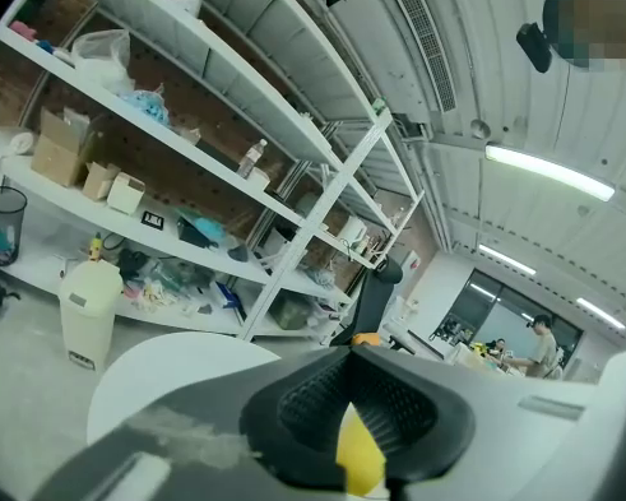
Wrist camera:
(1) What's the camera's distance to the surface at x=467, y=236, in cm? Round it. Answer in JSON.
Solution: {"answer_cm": 353}
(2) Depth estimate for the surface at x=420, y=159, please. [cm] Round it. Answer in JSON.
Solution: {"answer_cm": 208}
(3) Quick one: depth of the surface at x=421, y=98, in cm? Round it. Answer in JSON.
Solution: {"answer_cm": 129}
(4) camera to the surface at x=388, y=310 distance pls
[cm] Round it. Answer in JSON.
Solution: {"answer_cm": 271}
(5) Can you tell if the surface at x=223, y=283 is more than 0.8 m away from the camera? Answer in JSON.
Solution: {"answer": true}
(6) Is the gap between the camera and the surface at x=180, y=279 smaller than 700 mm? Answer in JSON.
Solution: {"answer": false}
